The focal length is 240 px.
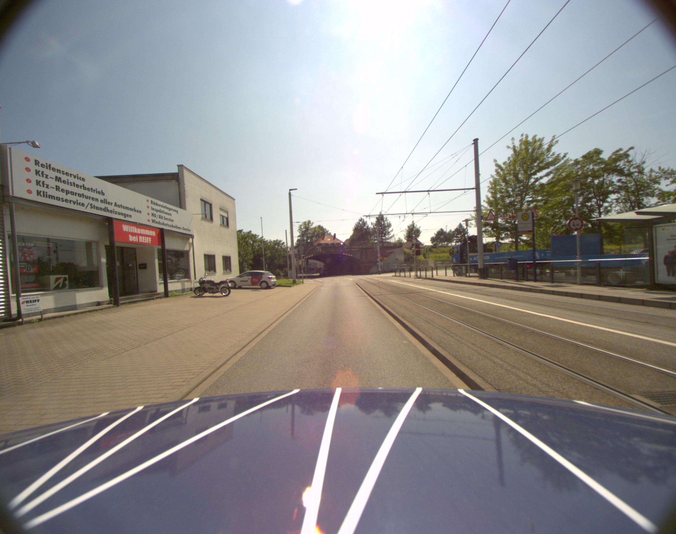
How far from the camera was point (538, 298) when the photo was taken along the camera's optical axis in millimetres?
8627

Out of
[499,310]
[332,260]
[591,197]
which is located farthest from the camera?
[332,260]

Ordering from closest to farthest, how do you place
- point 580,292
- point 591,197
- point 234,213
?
point 580,292 < point 234,213 < point 591,197

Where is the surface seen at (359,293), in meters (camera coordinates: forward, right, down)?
(14.74, 1.24, 1.50)

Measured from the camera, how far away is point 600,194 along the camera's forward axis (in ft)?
102

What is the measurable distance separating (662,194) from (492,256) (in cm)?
3664

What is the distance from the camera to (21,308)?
721 centimetres

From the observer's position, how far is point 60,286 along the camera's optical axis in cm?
903

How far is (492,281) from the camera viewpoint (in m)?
14.1

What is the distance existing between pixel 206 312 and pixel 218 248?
1233 cm

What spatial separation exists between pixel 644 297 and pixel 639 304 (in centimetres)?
116

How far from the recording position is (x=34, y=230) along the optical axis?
8.02 metres

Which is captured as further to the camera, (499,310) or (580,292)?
(580,292)

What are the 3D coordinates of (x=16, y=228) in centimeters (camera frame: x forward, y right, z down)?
(761, -1033, -132)

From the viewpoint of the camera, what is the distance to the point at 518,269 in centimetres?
1310

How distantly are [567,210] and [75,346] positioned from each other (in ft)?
161

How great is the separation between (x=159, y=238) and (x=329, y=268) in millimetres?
58524

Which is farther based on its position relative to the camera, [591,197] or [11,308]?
[591,197]

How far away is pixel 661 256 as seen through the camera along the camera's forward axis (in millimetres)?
7370

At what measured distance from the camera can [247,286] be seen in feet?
62.0

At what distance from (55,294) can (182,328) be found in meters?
5.83

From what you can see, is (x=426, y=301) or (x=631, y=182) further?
(x=631, y=182)

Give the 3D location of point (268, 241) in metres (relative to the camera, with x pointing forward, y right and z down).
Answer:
(46.84, -14.05, -5.57)
